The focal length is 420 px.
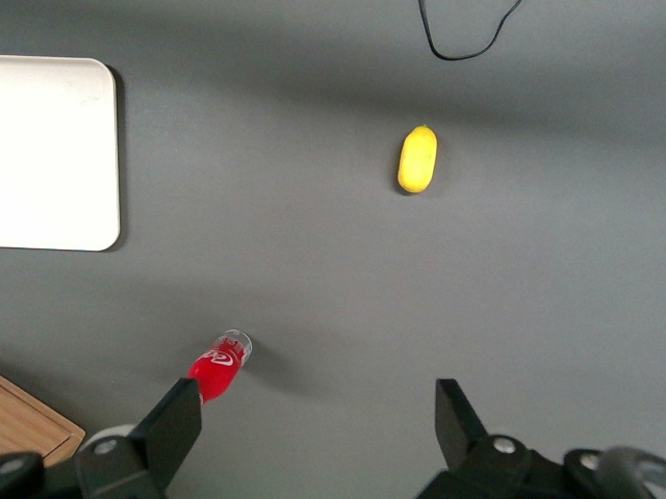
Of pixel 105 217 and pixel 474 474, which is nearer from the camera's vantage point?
pixel 474 474

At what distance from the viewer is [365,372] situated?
61.1 cm

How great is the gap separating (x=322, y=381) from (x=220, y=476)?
226mm

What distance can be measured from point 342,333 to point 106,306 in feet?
1.13

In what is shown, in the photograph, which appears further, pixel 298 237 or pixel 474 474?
pixel 298 237

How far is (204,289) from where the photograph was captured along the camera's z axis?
1.947ft

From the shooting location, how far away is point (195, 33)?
539mm

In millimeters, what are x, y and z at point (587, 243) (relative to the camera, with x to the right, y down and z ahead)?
(346, -4, 580)

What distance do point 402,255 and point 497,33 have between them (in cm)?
31.2

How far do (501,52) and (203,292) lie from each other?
20.41 inches

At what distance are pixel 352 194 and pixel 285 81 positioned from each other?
17.4 cm

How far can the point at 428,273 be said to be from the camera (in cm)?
58.7

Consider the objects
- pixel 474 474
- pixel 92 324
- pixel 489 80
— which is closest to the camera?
pixel 474 474

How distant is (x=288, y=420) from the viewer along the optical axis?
0.62 metres

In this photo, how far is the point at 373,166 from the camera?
564mm

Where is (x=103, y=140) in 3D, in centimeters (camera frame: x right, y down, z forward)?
(-31.8, -14.3, 56.1)

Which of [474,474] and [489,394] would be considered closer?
[474,474]

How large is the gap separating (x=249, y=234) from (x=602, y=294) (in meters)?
0.51

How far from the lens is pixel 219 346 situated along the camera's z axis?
552mm

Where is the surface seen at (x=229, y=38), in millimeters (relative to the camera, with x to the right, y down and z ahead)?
(-143, -270, 539)

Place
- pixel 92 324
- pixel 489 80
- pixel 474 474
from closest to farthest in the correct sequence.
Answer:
pixel 474 474
pixel 489 80
pixel 92 324

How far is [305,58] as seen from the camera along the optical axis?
0.54 metres

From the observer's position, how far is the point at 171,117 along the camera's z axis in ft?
1.83
